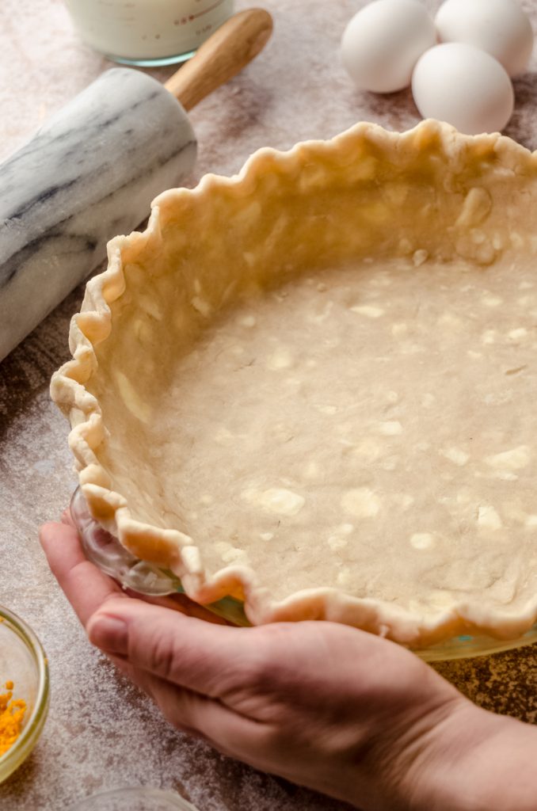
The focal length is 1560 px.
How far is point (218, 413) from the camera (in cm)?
65.8
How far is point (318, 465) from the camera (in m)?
0.64
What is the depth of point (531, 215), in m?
0.69
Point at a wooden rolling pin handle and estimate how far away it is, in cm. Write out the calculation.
Position in the image: (222, 56)
Endpoints: (176, 98), (268, 13)
Size in pixels = √((268 − 176)² + (98 − 13)²) = 125 px
True size ≈ 6.8 cm
Depth = focal length × true size / size in pixels = 1560 × 6.8 / 125 = 84.9 cm
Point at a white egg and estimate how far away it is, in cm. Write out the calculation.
Position in the image: (463, 89)
Endpoints: (417, 63), (511, 114)
Size in pixels = √((511 − 417)² + (114 − 63)²) = 107 px
True size ≈ 5.5 cm
Depth = focal length × true size / size in pixels = 1560 × 5.5 / 107 = 80.2 cm
